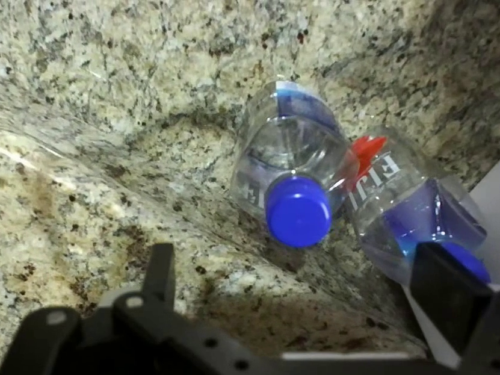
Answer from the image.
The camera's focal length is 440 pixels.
> Does a tool sliding straight from the blue cap at (298, 212) to the blue-labelled bottle at (413, 206) move toward the image's right edge?
yes
> After rotating the image 360 degrees, does the blue-labelled bottle at (413, 206) appear to the left of the blue cap at (298, 212)?
no
